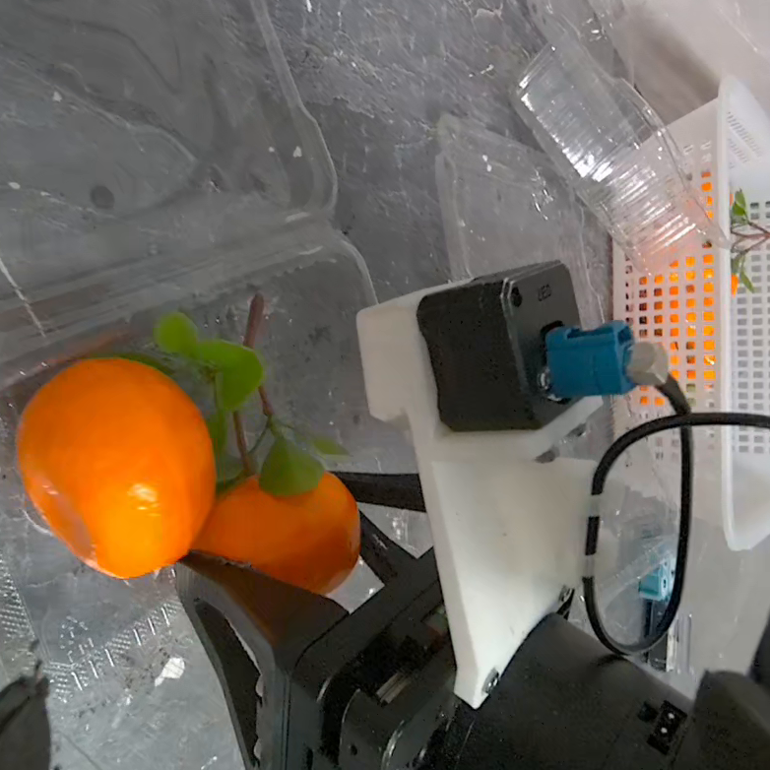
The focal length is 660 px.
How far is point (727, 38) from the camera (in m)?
0.609
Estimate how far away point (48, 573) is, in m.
0.225
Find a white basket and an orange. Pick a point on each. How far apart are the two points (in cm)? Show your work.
White basket: pixel (751, 336), depth ≈ 68.9 cm
Orange: pixel (115, 438), depth ≈ 18.6 cm
Difference across the image ≈ 46.4 cm
Depth difference = 68.9 − 18.6 = 50.3 cm
Straight-line distance = √(difference across the image² + depth difference²) = √(46.4² + 50.3²) = 68.4 cm
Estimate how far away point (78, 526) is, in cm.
18.8
